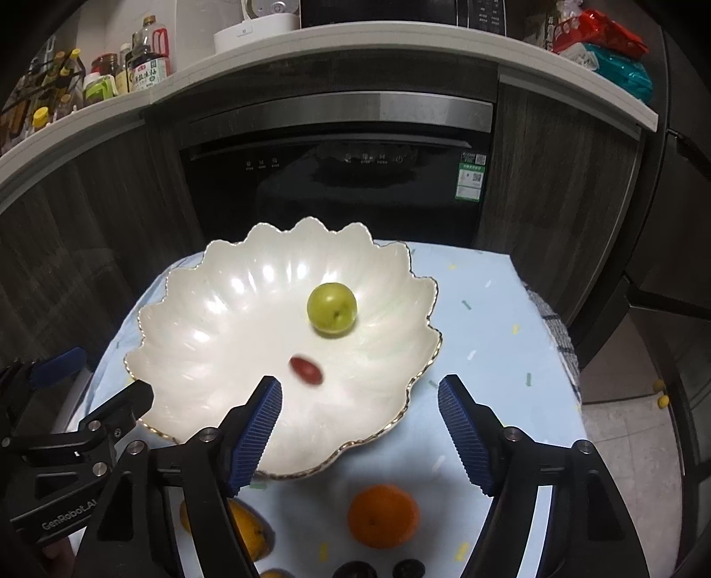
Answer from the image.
What's nearer the camera in this picture, the white scalloped bowl or the green fruit @ (332, 307)? Answer: green fruit
What would you say the width of the green fruit @ (332, 307) is in cm? Round it. Answer: 5
